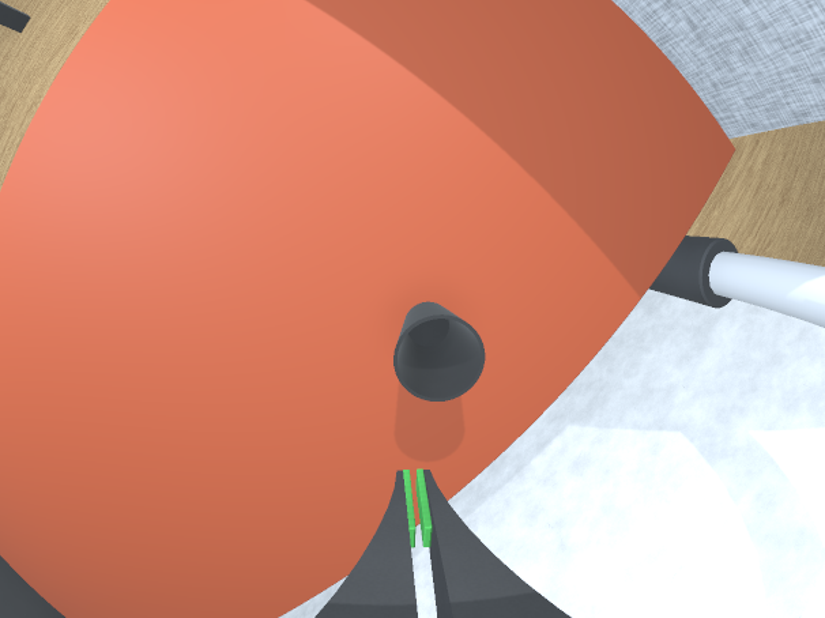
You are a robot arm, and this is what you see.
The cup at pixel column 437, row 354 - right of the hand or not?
yep

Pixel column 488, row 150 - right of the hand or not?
yep

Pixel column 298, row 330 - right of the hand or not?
nope

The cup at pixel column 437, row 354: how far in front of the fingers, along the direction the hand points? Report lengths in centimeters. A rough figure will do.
Estimated 24 cm.

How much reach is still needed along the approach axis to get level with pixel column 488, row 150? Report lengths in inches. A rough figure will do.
11 in along the approach axis.

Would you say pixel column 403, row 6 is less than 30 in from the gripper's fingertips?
yep

